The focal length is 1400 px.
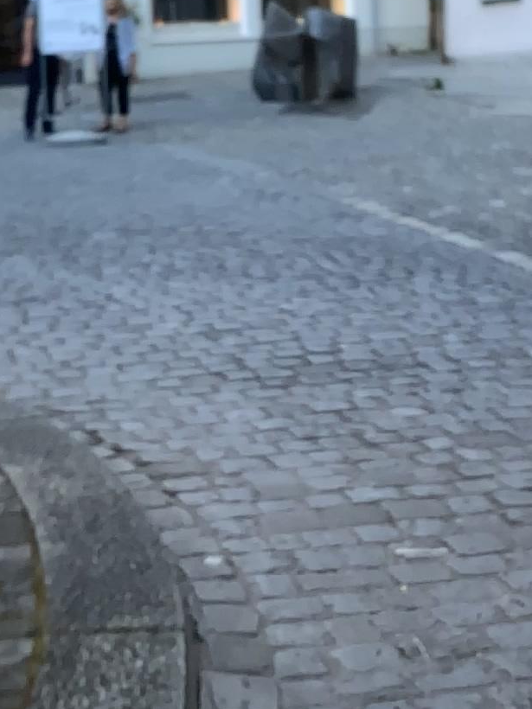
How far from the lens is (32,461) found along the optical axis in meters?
3.89

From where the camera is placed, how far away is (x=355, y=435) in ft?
14.1

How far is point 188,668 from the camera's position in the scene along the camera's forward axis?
2.67m

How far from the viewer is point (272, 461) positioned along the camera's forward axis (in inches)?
160

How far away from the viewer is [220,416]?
450 centimetres

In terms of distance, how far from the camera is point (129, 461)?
13.1ft

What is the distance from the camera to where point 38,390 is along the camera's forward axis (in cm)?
471

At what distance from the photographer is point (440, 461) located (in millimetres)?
4073
